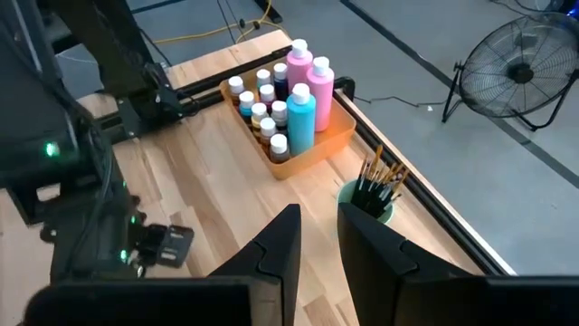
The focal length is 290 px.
Operator: Which is closest to the gripper fingers — the tall pink bottle at (320, 72) or the blue bottle at (300, 100)? Reply in plain English.
Robot: It's the blue bottle.
Operator: State the lateral offset of the orange tray at (330, 139) with respect to the gripper tips. Give it in cm. Reply in plain English.
Robot: It comes to 5.6 centimeters to the right.
Operator: Compared with the jaws, is the green cup at (346, 190) on the left or the right? Reply in plain English.
Robot: Looks like right.
